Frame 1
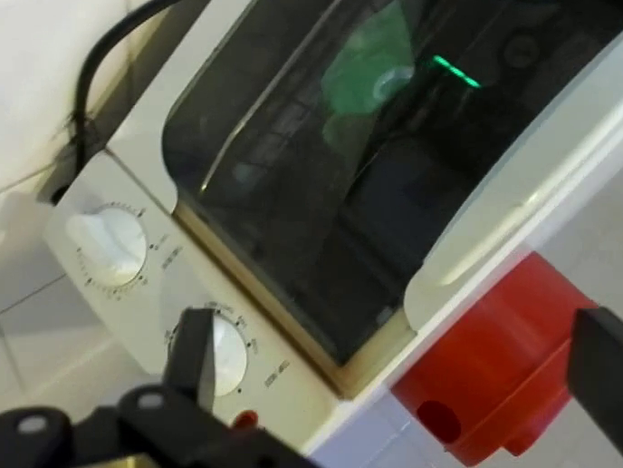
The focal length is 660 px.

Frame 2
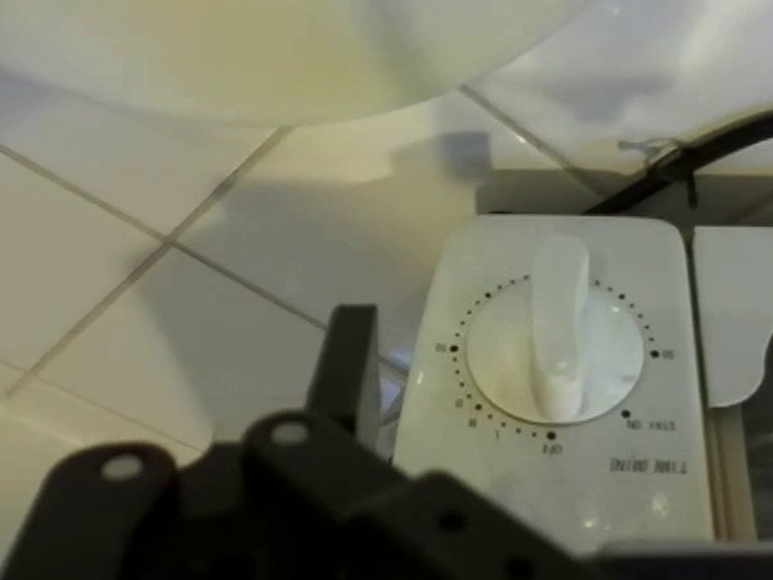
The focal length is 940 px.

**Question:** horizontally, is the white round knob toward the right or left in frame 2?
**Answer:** Right.

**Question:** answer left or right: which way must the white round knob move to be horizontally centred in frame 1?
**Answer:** Right.

